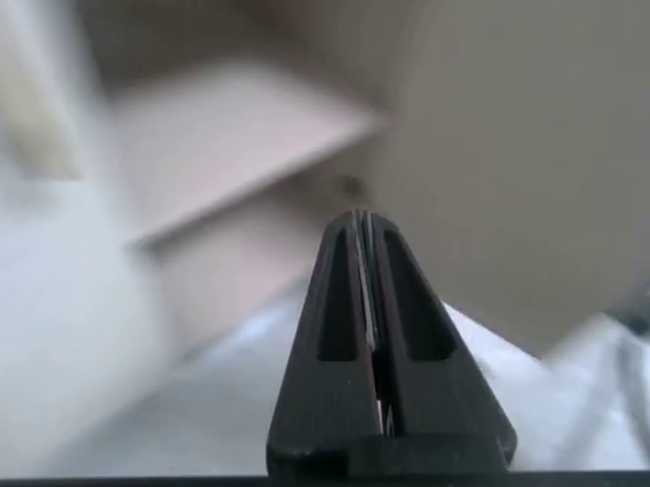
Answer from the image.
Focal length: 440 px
pixel (x=225, y=401) depth from viewpoint (millimetres)	719
pixel (x=214, y=83) depth from viewpoint (millimetres)	568
pixel (x=593, y=445) depth from viewpoint (millimetres)	742
